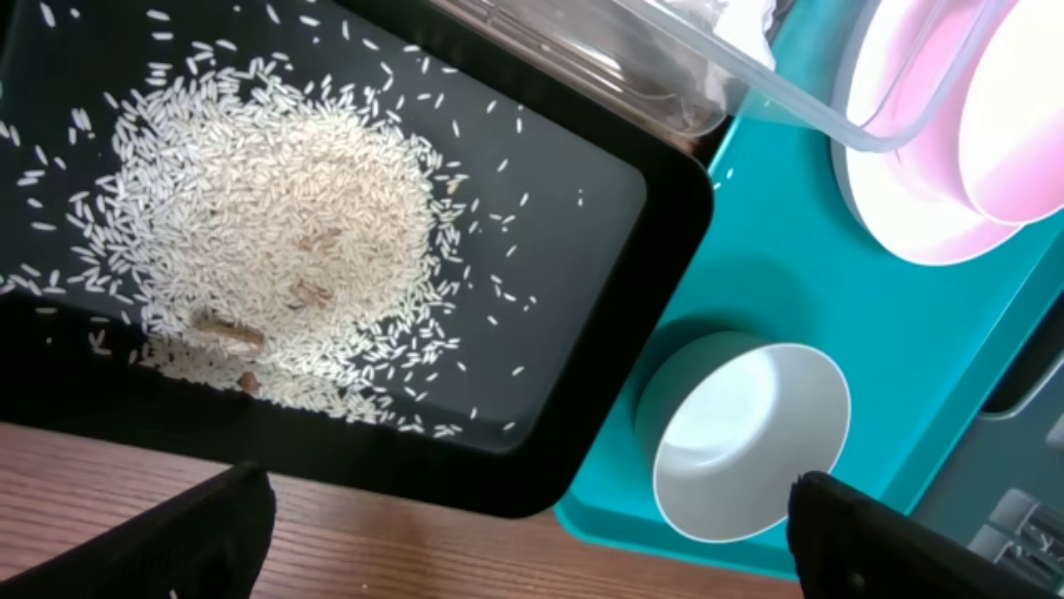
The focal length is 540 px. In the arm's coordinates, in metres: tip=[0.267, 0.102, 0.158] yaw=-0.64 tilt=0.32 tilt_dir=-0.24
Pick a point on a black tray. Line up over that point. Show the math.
Black tray: at (607, 230)
Where the gripper would land: (425, 259)
Gap right in the picture ≈ 0.090 m
Gap up in the picture ≈ 0.008 m
Picture right, in the arm's axes = (cos(yaw), sin(yaw)) = (cos(-0.64), sin(-0.64)) = (0.802, -0.597)
Picture up, in the arm's axes = (-sin(yaw), cos(yaw)) = (0.597, 0.802)
Move = gap right * picture right + gap up * picture up = 0.090 * (0.802, -0.597) + 0.008 * (0.597, 0.802) = (0.077, -0.047) m
Goal = tip + move = (0.267, 0.102) + (0.077, -0.047) = (0.344, 0.055) m
Distance to move = sqrt(0.077^2 + (-0.047)^2) = 0.090 m
Lined up to begin with (within 0.02 m)? 0.090 >= 0.02, so no
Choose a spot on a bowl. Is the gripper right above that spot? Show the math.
Bowl: at (743, 401)
Where the gripper would land: (425, 259)
Gap right in the picture ≈ 0.183 m
Gap up in the picture ≈ -0.100 m
Picture right, in the arm's axes = (cos(yaw), sin(yaw)) = (cos(-0.64), sin(-0.64)) = (0.802, -0.597)
Picture up, in the arm's axes = (-sin(yaw), cos(yaw)) = (0.597, 0.802)
Move = gap right * picture right + gap up * picture up = 0.183 * (0.802, -0.597) + (-0.100) * (0.597, 0.802) = (0.087, -0.189) m
Goal = tip + move = (0.267, 0.102) + (0.087, -0.189) = (0.354, -0.087) m
Distance to move = sqrt(0.087^2 + (-0.189)^2) = 0.208 m
Lined up (within 0.02 m)? 0.208 >= 0.02, so no
